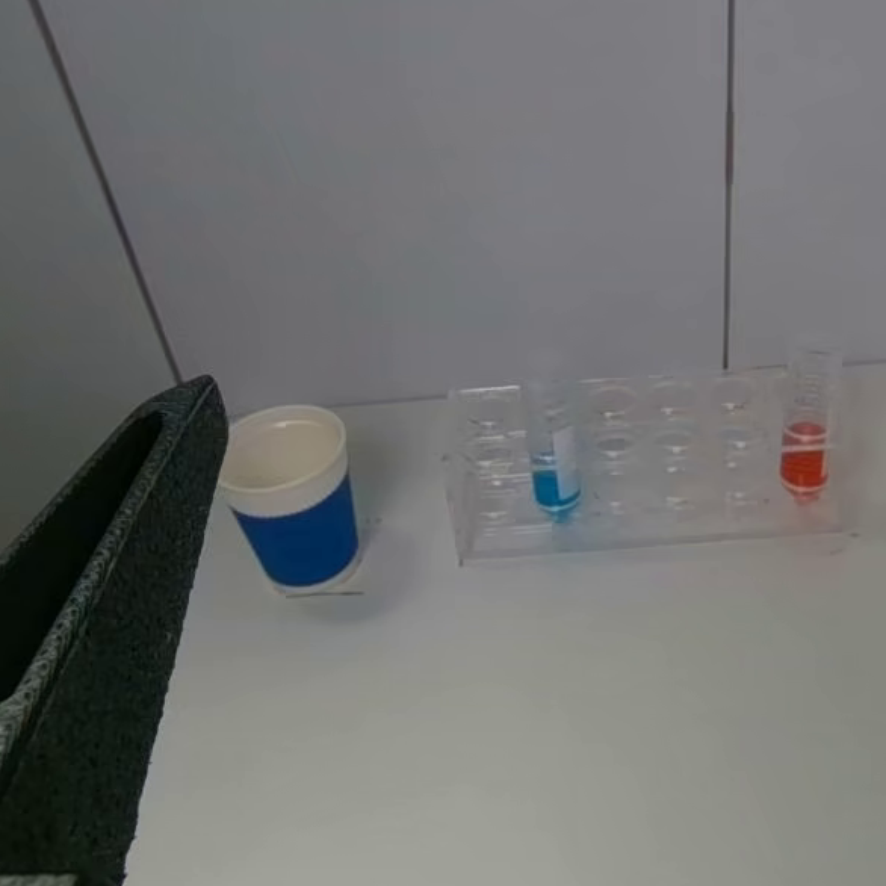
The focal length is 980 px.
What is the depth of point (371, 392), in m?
0.751
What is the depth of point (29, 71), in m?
0.604
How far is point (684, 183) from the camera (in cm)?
63.5
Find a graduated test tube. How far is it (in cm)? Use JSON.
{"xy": [811, 365], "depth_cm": 68.5}
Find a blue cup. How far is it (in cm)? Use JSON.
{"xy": [286, 458], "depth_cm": 56.2}
